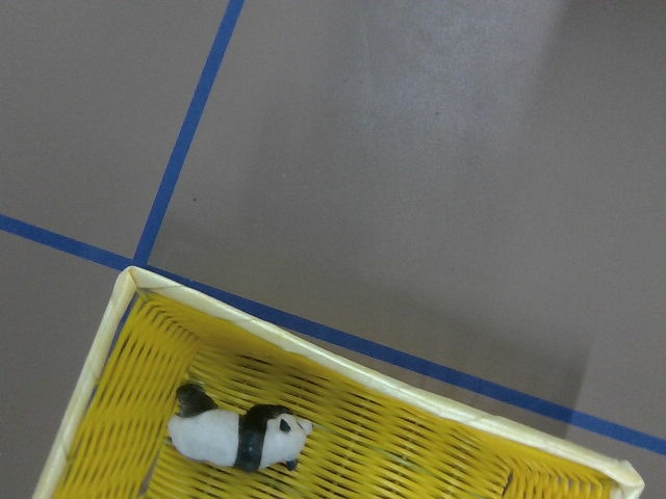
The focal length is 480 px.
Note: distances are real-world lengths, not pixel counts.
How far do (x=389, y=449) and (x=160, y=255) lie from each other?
0.197 meters

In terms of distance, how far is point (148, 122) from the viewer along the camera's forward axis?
0.329 meters

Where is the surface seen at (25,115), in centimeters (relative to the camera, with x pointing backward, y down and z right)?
(-33.0, -9.1, -21.2)

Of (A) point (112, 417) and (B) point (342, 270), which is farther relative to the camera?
(B) point (342, 270)

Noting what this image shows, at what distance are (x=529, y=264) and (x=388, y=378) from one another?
0.138 metres

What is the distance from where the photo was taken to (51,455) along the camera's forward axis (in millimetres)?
251

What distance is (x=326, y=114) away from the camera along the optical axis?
326 mm

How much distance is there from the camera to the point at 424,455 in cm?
30.7

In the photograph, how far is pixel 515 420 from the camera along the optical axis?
0.315m

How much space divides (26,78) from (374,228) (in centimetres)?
26.2

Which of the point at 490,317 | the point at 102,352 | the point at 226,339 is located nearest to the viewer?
the point at 102,352

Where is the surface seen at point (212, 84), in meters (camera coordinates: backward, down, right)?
(-0.329, -0.112, -0.083)

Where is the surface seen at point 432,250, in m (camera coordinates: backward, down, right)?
(-0.321, 0.002, 0.066)

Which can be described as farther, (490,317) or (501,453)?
(490,317)

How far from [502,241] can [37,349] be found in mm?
319

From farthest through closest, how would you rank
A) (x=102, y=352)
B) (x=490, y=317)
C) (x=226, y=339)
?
1. (x=490, y=317)
2. (x=226, y=339)
3. (x=102, y=352)

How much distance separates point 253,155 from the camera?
0.326 meters

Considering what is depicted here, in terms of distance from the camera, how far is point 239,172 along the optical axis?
1.068ft

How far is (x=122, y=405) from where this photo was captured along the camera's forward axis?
10.76 inches

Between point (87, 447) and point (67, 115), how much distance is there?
21.7 cm

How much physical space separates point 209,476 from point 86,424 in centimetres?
8.9

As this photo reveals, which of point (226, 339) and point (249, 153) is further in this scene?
point (249, 153)

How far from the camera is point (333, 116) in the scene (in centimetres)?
32.6
